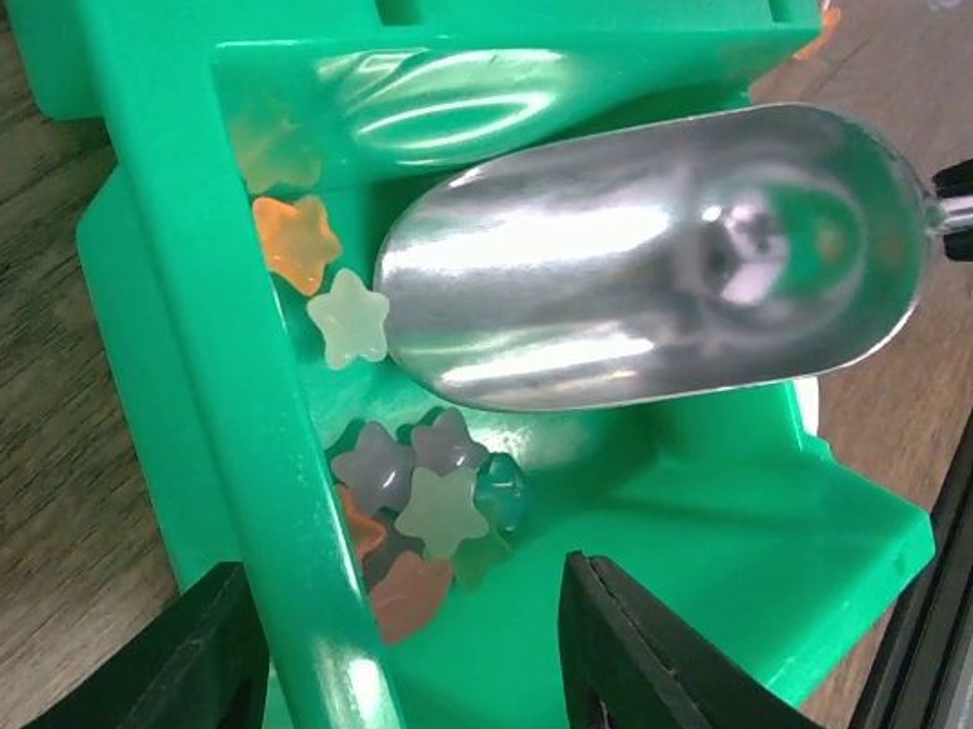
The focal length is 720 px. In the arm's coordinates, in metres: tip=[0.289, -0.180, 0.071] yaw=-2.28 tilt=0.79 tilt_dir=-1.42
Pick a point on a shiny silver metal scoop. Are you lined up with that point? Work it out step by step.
Shiny silver metal scoop: at (750, 246)
Where the gripper would land if lowered straight down: (247, 545)
Offset right in the picture ≈ 0.087 m
Offset up in the picture ≈ 0.061 m
Picture right, in the arm's axes = (cos(yaw), sin(yaw)) = (cos(-2.28), sin(-2.28)) = (-0.651, -0.759)
Picture up, in the arm's axes = (-sin(yaw), cos(yaw)) = (0.759, -0.651)
Move = offset right * picture right + offset up * picture up = 0.087 * (-0.651, -0.759) + 0.061 * (0.759, -0.651) = (-0.010, -0.106) m
Goal = tip + move = (0.289, -0.180) + (-0.010, -0.106) = (0.279, -0.286) m
Distance to move = sqrt((-0.010)^2 + (-0.106)^2) = 0.106 m
Lined up (within 0.02 m)? 0.106 >= 0.02, so no
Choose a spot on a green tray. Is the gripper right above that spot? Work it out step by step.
Green tray: at (337, 49)
Where the gripper would land if lowered straight down: (247, 545)
Offset right in the picture ≈ -0.021 m (measured in the arm's xy plane; from this camera angle, the point appears right of the landing spot)
Offset up in the picture ≈ 0.065 m
Picture right, in the arm's axes = (cos(yaw), sin(yaw)) = (cos(-2.28), sin(-2.28)) = (-0.651, -0.759)
Picture up, in the arm's axes = (-sin(yaw), cos(yaw)) = (0.759, -0.651)
Move = offset right * picture right + offset up * picture up = -0.021 * (-0.651, -0.759) + 0.065 * (0.759, -0.651) = (0.063, -0.026) m
Goal = tip + move = (0.289, -0.180) + (0.063, -0.026) = (0.352, -0.206) m
Distance to move = sqrt(0.063^2 + (-0.026)^2) = 0.068 m
Lined up (within 0.02 m)? 0.068 >= 0.02, so no
